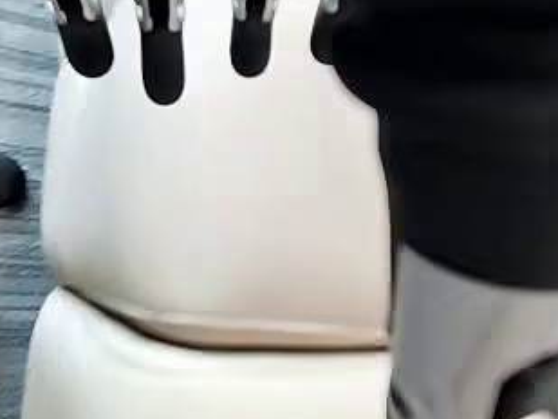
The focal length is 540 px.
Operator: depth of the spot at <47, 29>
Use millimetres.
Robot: 575 millimetres
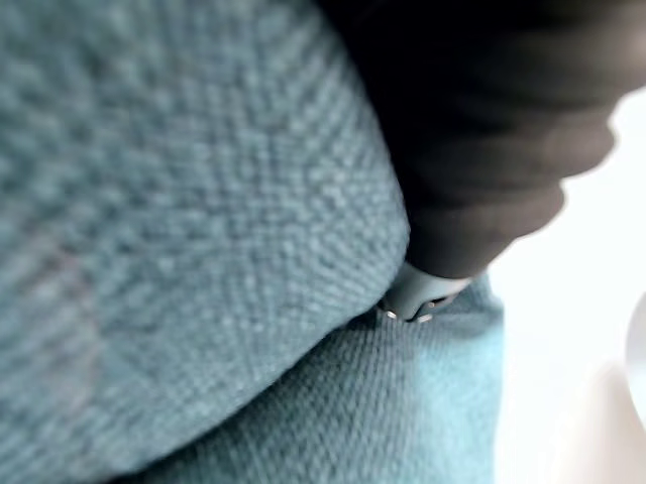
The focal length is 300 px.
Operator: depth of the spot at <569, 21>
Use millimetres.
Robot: 44 millimetres
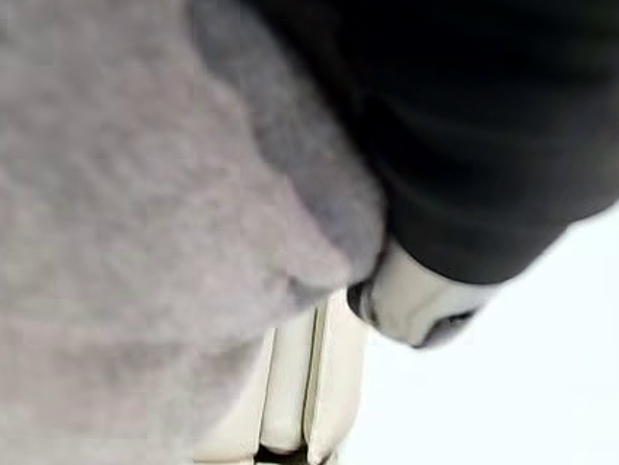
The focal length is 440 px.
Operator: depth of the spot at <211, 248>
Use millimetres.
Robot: 69 millimetres
